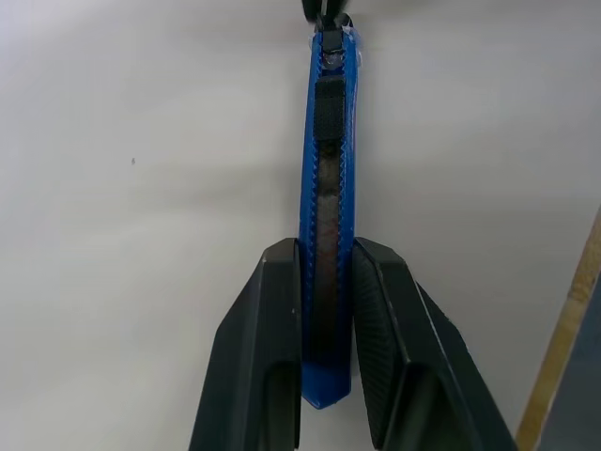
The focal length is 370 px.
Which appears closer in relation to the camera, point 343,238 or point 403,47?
point 343,238

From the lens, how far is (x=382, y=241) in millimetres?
98

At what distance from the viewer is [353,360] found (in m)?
0.09

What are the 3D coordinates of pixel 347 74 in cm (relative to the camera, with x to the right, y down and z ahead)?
(1.5, -4.6, 11.2)

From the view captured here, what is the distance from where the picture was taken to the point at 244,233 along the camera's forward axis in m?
0.11

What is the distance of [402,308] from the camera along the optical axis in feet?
0.21

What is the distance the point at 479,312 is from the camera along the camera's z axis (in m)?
0.09

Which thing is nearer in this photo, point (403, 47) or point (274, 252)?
point (274, 252)

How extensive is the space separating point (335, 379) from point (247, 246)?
4.6 centimetres

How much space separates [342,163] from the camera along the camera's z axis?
10.3 centimetres

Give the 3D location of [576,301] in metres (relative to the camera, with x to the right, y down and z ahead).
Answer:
(0.067, 0.018, 0.088)

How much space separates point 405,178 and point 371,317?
4.9cm

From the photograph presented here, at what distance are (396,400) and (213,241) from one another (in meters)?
0.07

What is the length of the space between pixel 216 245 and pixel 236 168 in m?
0.03

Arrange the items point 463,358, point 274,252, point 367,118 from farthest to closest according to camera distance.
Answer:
point 367,118
point 274,252
point 463,358

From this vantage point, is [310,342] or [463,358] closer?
[463,358]

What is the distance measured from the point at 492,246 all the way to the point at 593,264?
0.077 ft

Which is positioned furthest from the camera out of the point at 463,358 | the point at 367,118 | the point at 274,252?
the point at 367,118

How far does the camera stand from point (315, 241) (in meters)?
0.10

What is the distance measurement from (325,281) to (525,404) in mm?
53

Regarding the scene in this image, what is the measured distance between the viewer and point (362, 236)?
0.10 meters

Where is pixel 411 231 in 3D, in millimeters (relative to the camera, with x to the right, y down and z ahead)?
(30, 1, 99)

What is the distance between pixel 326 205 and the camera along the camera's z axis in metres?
0.10
